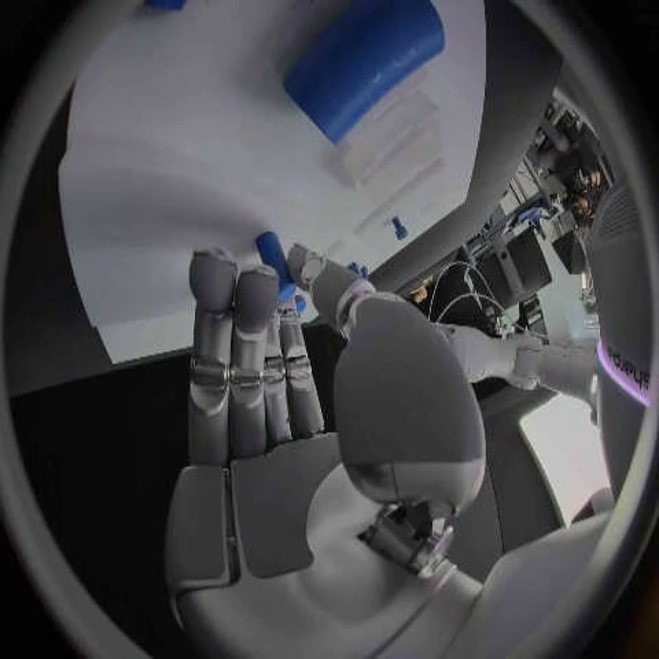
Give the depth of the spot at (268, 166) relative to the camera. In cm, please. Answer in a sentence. From the lens, the spot at (268, 166) is about 8.4 cm away.
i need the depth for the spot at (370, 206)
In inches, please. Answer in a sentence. Looking through the camera, the spot at (370, 206) is about 6.2 in away.
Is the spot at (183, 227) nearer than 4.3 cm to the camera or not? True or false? False
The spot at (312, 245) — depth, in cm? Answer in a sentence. In this image, the depth of the spot at (312, 245) is roughly 17.3 cm.
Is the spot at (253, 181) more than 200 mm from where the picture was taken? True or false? False
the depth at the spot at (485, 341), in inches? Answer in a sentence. The distance from the camera to the spot at (485, 341) is 13.0 in.
